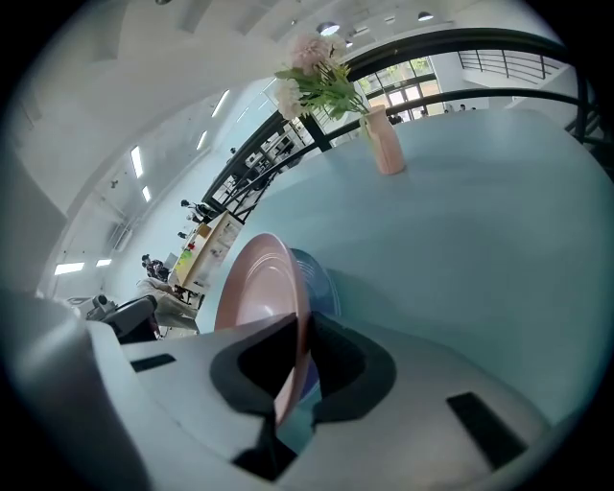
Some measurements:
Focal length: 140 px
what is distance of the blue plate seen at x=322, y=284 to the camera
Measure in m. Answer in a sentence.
From where the picture was taken, the blue plate seen at x=322, y=284 is about 0.200 meters away.

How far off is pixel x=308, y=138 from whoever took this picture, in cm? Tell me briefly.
Pixel x=308, y=138 has a depth from the camera of 352.7 centimeters.

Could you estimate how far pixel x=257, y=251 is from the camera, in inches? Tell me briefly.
Pixel x=257, y=251 has a depth from the camera of 7.7 inches.

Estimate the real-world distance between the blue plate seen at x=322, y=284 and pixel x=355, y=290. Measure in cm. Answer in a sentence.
Going straight from the blue plate seen at x=322, y=284 to pixel x=355, y=290 covers 4.6 centimeters.

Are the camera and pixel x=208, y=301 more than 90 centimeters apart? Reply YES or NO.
NO

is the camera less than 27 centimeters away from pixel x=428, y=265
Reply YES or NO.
YES

